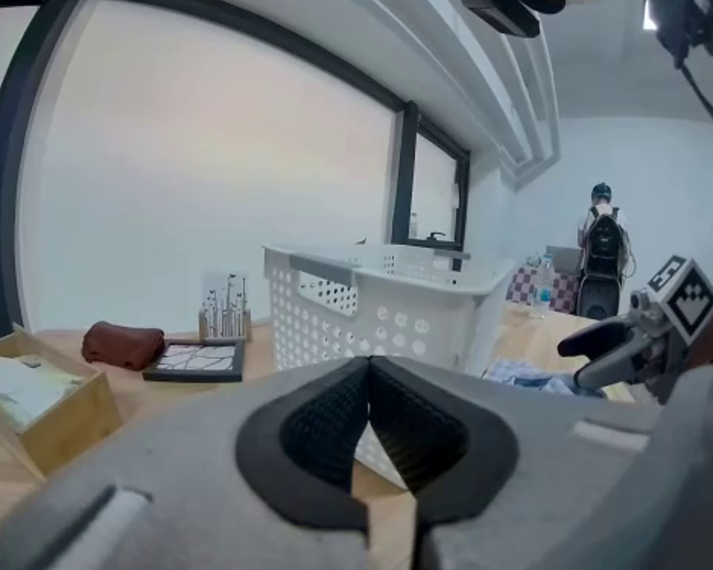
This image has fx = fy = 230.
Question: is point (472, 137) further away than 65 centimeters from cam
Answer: yes

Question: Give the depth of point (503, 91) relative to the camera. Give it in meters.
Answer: That's 1.06 meters.

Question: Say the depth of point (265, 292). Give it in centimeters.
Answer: Estimated at 91 centimeters.

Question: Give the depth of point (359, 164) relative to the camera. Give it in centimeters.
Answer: 107 centimeters, roughly.

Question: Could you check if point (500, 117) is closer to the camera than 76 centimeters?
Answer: no

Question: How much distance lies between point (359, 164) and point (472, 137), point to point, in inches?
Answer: roughly 42 inches

